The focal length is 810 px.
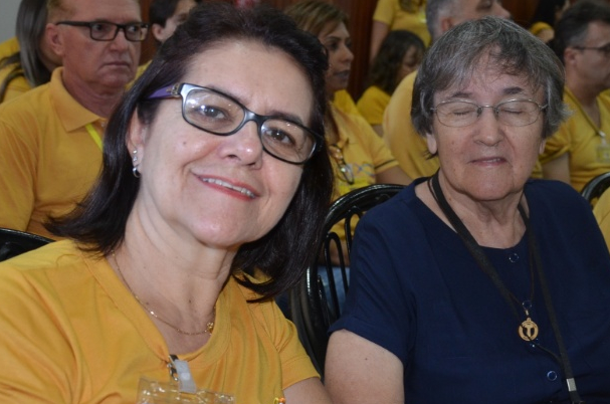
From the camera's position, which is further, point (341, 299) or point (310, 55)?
point (341, 299)

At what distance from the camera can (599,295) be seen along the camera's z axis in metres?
1.81

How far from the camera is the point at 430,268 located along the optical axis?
1.67 metres

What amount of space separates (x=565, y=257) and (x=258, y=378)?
86cm

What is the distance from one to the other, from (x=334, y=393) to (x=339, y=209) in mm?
603

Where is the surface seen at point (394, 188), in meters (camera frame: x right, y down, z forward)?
(0.25, -0.04, 2.25)

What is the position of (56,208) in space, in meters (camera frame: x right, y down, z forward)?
(-0.80, 0.02, 2.64)

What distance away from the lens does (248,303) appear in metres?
1.47

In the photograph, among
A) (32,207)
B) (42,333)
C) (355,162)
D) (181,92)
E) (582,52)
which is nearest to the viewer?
(42,333)

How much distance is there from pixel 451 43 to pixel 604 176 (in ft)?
3.68

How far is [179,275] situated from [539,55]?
1028 millimetres

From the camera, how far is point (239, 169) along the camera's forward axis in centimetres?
127

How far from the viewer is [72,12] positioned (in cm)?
292

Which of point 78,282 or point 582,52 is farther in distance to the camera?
point 582,52

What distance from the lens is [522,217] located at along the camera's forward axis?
1.89 meters

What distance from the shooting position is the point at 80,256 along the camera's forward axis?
124cm

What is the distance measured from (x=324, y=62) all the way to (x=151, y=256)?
463 millimetres

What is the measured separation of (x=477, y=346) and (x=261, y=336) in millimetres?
472

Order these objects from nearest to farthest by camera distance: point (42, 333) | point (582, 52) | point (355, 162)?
point (42, 333)
point (355, 162)
point (582, 52)

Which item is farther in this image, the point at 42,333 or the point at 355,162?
the point at 355,162

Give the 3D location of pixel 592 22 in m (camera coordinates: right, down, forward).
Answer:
(1.55, -0.97, 4.34)

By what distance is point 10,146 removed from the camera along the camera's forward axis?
8.33 ft

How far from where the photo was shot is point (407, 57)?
18.2ft
